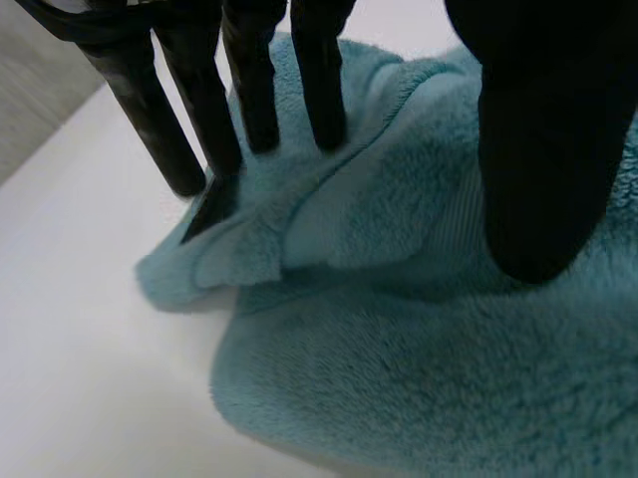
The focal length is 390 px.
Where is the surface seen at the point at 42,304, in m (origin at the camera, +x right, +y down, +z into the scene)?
(-0.249, 0.056, 0.347)

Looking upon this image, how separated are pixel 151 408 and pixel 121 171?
11.22 inches

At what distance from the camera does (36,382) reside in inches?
11.64

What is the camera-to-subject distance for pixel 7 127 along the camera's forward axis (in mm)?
511

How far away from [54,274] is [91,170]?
5.86 inches

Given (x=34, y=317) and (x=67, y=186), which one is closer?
(x=34, y=317)

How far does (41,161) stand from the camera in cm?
51.4

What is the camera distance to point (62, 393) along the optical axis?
282 mm

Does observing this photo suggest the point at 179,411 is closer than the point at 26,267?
Yes

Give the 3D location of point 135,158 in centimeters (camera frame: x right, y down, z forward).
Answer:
(-21.1, -9.6, 44.6)

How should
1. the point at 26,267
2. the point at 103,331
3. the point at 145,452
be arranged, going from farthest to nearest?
the point at 26,267 → the point at 103,331 → the point at 145,452

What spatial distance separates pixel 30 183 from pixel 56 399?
33.1 centimetres

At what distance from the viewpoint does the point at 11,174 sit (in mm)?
520

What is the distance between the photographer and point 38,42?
52.1 cm

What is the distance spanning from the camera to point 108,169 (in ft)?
1.47

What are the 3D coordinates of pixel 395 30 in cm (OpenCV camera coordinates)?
(8.3, -23.3, 42.7)

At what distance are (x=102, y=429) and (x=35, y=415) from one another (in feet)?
0.21

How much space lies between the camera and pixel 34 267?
1.263 ft

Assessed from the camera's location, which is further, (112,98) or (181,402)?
(112,98)

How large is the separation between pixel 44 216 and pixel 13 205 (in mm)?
76

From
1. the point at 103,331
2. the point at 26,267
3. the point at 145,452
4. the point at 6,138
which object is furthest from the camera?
the point at 6,138

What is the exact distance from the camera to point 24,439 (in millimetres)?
268

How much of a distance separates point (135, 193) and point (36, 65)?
293 millimetres
